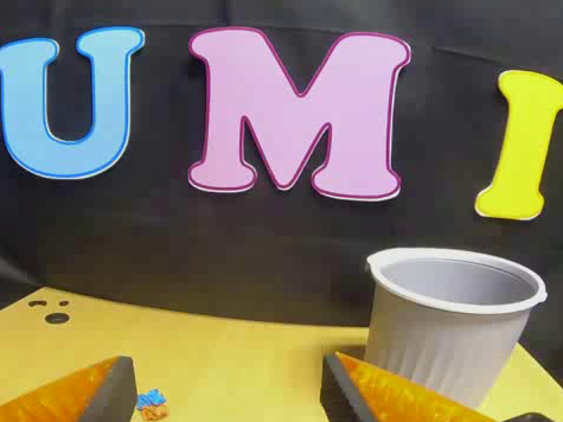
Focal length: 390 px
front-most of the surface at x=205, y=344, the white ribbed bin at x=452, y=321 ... white ribbed bin at x=452, y=321
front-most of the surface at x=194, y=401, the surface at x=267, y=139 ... surface at x=194, y=401
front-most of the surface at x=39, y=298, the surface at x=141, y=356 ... surface at x=141, y=356
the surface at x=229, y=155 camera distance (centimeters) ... 67.3
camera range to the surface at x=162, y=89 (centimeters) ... 64.1
